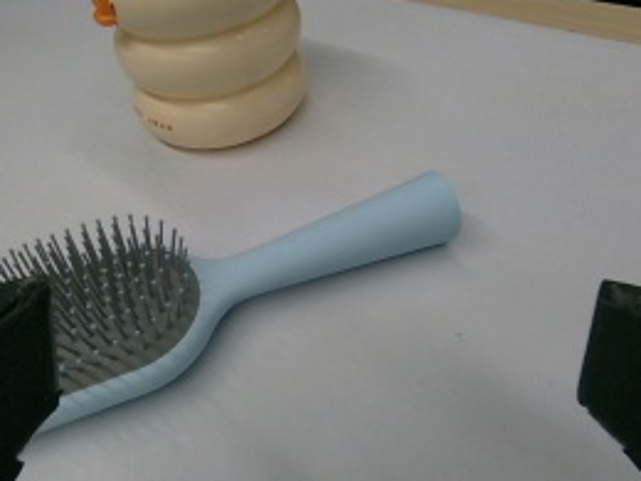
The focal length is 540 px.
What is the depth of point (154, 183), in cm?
29.3
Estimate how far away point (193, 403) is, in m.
0.200
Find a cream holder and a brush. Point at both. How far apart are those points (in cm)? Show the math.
Cream holder: pixel (200, 11), depth ≈ 24.3 cm
Brush: pixel (146, 297), depth ≈ 20.3 cm
Difference in the image plane ≈ 12.8 cm
Depth difference = 24.3 - 20.3 = 4.0 cm
Distance = √(difference in the image plane² + depth difference²) = √(12.8² + 4.0²) = 13.4 cm
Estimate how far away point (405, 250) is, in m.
0.223
